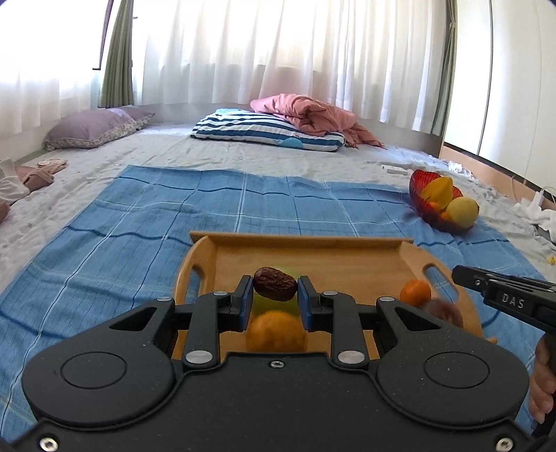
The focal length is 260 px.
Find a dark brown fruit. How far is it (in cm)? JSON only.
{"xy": [275, 284], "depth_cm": 14.8}
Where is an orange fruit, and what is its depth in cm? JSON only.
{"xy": [275, 331], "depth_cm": 19.6}
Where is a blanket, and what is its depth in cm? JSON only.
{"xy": [116, 258], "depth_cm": 31.3}
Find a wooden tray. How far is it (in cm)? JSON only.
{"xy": [367, 269], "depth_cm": 36.2}
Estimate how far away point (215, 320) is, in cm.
8.2
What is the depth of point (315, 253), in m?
0.383
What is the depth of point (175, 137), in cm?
111.5
